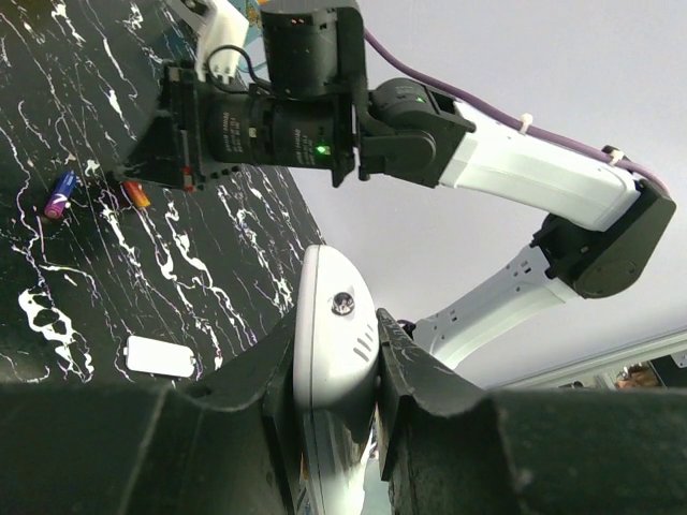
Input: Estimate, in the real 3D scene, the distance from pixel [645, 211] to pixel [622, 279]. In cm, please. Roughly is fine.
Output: 8
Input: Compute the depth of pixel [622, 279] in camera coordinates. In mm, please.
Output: 412
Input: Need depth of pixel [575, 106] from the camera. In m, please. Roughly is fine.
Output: 0.73
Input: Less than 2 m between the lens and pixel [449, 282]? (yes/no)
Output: yes
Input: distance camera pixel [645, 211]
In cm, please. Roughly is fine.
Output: 36
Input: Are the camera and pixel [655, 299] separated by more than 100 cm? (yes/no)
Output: no
